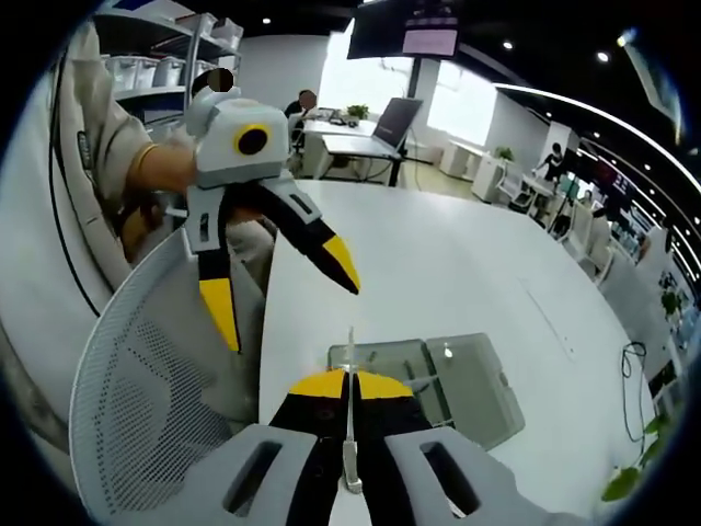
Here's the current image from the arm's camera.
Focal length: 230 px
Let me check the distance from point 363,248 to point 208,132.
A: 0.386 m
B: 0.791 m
A
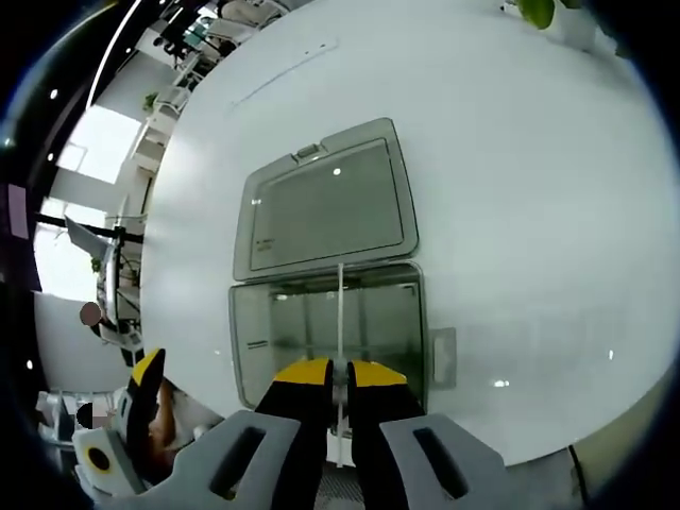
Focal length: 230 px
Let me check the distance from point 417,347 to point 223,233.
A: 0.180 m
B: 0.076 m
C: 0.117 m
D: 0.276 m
D
